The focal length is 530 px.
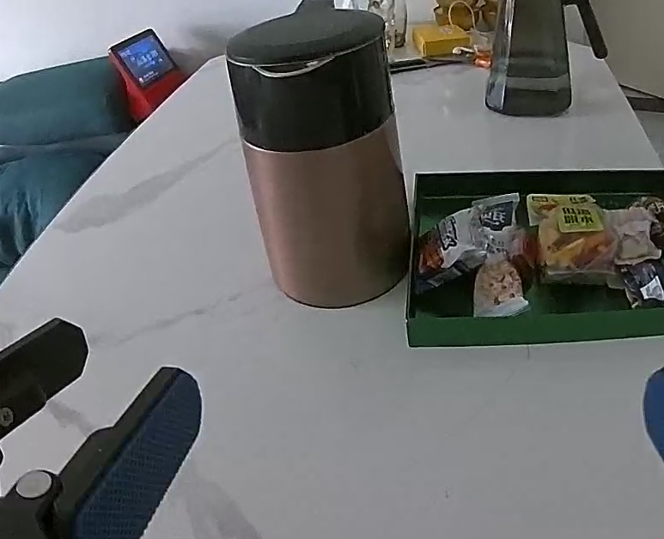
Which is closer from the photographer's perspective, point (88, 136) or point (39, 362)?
point (39, 362)

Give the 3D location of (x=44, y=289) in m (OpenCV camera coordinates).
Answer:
(-0.346, 0.032, 0.566)

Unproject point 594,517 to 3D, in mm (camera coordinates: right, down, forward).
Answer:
(165, 172, 293)

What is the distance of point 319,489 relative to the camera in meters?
0.352

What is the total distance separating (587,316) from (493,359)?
0.273ft

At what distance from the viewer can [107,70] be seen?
3.728ft

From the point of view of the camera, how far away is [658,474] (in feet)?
0.988

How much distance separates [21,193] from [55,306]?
844 millimetres

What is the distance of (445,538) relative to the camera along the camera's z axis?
309 millimetres

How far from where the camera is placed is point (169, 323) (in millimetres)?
499

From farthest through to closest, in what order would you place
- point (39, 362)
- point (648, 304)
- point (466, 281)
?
point (466, 281) → point (648, 304) → point (39, 362)

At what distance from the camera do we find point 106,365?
0.469m

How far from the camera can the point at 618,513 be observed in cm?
28.9

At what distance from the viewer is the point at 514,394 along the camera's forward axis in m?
0.380

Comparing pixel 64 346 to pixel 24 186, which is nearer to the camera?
pixel 64 346

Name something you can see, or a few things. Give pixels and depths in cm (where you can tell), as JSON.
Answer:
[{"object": "yellow box", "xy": [439, 38], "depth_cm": 88.0}, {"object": "green tray", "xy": [568, 330], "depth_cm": 39.6}, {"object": "dark glass pitcher", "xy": [529, 33]}, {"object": "black lid", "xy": [309, 36], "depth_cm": 35.3}]

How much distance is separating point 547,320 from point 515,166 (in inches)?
10.81

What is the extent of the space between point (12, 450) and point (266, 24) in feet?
1.438
